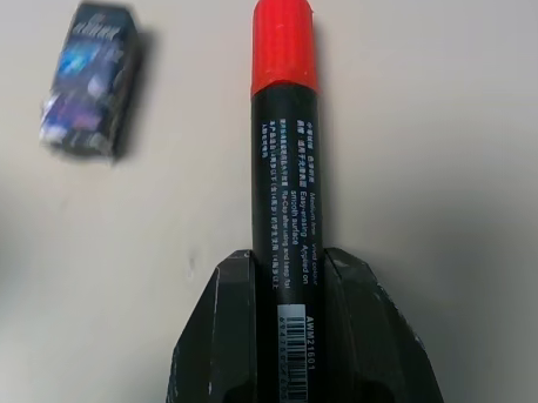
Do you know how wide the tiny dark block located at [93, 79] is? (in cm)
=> 2.1
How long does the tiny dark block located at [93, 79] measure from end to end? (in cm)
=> 4.5
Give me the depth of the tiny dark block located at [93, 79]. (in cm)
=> 12.7
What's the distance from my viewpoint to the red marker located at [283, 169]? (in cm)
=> 11.6
